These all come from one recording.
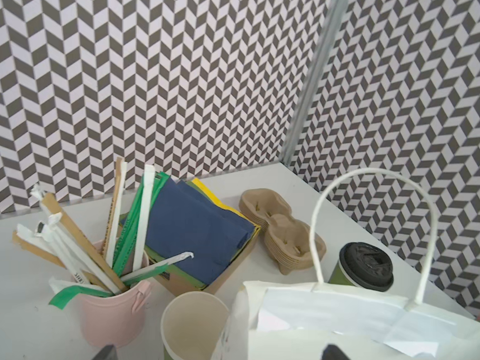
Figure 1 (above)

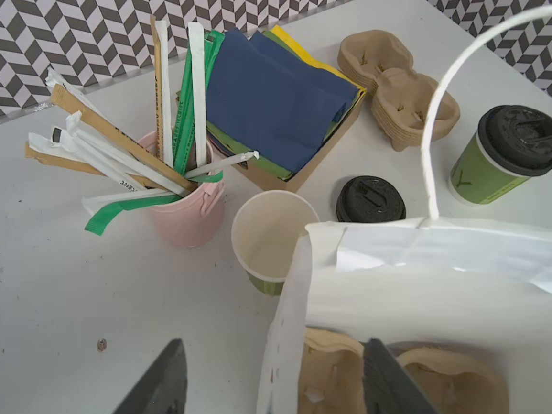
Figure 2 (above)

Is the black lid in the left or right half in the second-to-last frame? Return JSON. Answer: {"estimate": "right"}
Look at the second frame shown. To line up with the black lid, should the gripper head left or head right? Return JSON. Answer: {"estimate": "right"}
